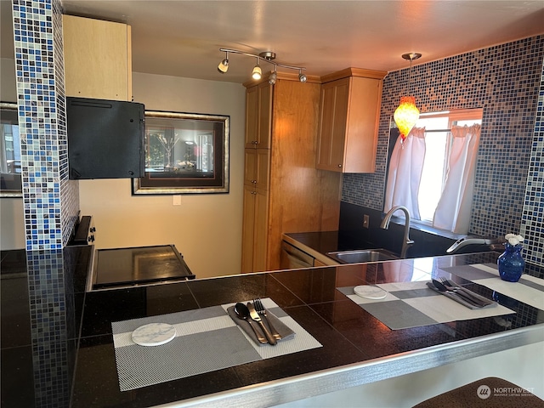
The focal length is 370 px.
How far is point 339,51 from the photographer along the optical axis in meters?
2.50

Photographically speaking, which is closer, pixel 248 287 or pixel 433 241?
pixel 248 287

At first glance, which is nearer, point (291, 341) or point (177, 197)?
point (291, 341)

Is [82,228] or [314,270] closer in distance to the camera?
[314,270]

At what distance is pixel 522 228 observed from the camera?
200 cm

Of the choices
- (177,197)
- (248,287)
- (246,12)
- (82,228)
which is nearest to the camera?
(248,287)

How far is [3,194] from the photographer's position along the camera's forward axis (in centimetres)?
310

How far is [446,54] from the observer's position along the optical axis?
249 centimetres

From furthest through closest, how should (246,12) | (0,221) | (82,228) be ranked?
1. (0,221)
2. (82,228)
3. (246,12)

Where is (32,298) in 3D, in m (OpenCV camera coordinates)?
(-0.85, 0.34, 1.32)

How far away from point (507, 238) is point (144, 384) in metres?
1.58

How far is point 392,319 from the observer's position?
129 centimetres

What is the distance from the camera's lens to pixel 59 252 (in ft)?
5.97

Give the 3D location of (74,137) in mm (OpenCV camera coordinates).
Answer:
(-1036, -350, 1953)

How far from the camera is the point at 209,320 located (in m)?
1.21

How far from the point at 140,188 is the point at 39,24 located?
87.0 inches

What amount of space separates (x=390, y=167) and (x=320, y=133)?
0.75 m

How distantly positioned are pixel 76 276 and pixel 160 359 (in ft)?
2.57

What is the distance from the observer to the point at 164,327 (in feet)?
3.73

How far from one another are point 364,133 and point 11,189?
3.00m

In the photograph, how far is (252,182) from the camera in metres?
3.83

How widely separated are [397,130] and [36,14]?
8.27 feet

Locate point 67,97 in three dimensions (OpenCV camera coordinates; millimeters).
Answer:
(-1044, -545, 1901)
